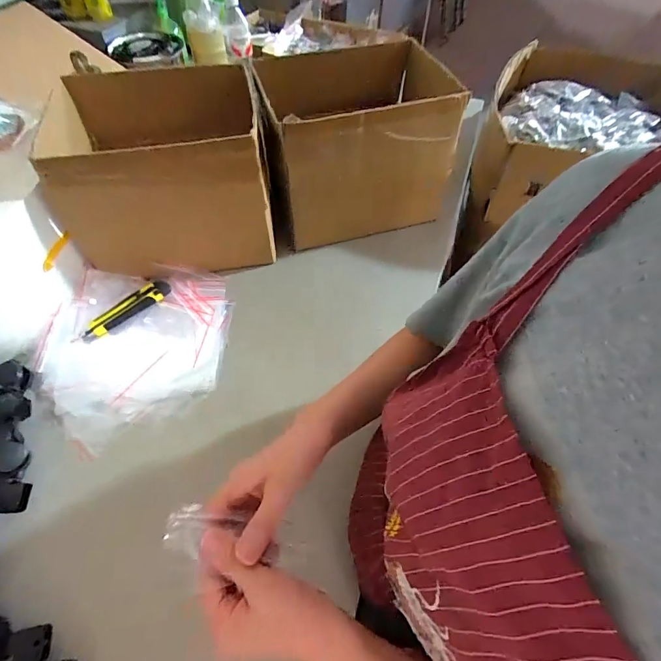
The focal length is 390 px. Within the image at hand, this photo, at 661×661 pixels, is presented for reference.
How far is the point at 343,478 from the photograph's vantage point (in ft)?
1.651

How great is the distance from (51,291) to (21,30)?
651mm

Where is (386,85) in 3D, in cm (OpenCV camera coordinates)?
(11.8, -51.9, 82.5)

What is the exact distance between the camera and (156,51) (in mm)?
1019

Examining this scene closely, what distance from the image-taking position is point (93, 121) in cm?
72.2

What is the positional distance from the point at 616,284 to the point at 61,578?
608mm

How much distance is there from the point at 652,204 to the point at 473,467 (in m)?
0.173

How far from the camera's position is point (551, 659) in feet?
0.610

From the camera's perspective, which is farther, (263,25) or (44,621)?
(263,25)

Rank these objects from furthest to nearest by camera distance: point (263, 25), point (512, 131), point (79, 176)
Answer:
point (263, 25)
point (512, 131)
point (79, 176)

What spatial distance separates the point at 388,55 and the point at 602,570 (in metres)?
0.844

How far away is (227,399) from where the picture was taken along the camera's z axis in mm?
587

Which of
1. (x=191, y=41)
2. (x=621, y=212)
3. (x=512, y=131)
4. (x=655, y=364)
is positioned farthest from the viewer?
(x=191, y=41)

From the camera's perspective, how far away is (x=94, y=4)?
1.167 metres

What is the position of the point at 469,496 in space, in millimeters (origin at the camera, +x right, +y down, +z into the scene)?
(80, 95, 224)

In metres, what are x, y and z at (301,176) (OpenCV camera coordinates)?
(-0.048, -0.255, 0.647)

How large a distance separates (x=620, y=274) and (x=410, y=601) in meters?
0.255

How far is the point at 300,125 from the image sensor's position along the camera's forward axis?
22.26 inches

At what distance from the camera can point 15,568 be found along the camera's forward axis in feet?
1.502

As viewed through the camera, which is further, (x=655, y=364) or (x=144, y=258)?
(x=144, y=258)

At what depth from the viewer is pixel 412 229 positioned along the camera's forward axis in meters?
0.809

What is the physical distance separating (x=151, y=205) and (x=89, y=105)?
259mm
